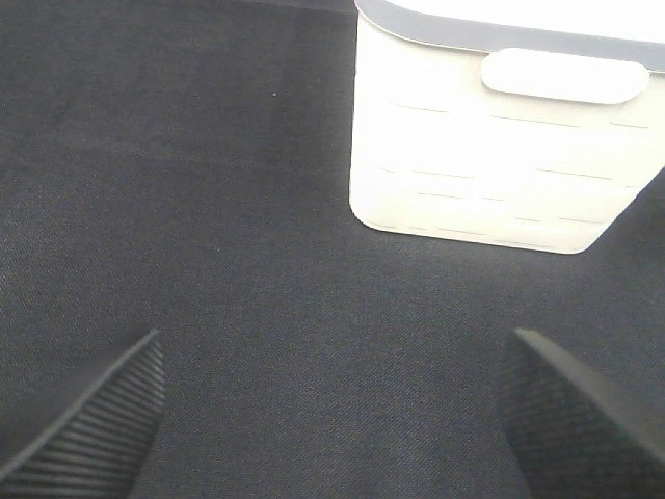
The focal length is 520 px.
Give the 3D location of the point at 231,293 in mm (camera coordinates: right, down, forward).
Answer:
(-80, 49, 407)

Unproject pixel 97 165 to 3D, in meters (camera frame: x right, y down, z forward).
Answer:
(-0.215, -0.060, 0.479)

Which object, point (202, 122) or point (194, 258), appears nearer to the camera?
point (194, 258)

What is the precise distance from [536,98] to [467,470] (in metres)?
0.239

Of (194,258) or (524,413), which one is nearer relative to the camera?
(524,413)

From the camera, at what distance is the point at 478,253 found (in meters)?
0.452

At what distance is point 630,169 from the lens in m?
0.362

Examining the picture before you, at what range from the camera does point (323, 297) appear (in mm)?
411

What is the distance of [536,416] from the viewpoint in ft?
0.337

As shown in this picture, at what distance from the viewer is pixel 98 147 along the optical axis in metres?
0.494

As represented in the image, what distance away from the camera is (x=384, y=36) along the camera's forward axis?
0.981 ft

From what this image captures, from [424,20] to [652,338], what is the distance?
0.308 meters

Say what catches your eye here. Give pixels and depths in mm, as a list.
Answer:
- moulded oval handle (564, 76): 292 mm

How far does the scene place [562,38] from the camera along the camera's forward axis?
28.6 cm

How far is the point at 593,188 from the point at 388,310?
0.175m

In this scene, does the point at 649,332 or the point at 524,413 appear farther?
the point at 649,332

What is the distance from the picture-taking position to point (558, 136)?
1.118 feet

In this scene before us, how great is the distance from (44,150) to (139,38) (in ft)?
0.642
